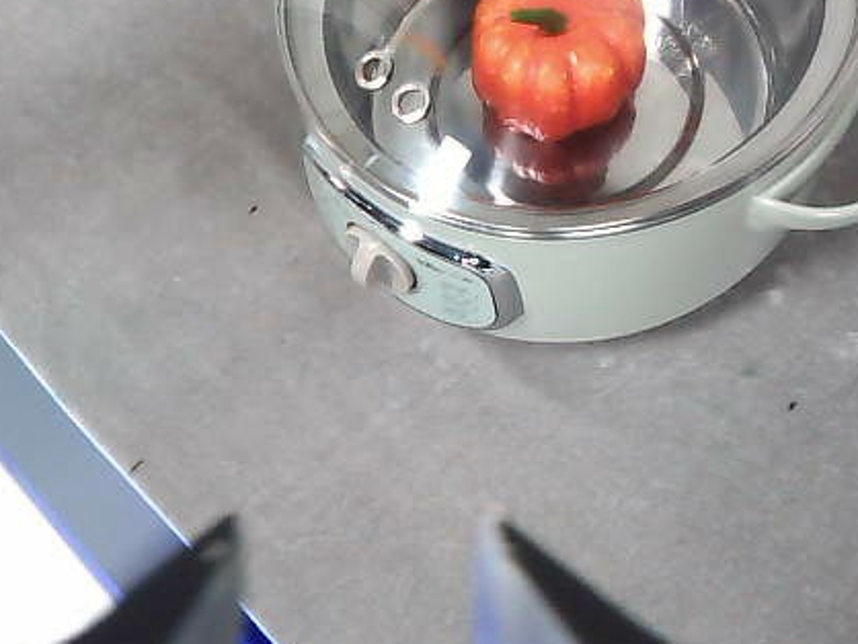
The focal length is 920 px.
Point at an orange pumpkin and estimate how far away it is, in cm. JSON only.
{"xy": [559, 60], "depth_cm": 40.0}
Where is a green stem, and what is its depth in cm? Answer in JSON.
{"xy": [544, 19], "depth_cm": 39.8}
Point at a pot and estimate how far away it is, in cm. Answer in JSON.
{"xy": [503, 238], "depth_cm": 35.1}
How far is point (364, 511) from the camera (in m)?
0.463
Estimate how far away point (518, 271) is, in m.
0.371
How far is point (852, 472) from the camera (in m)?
0.424
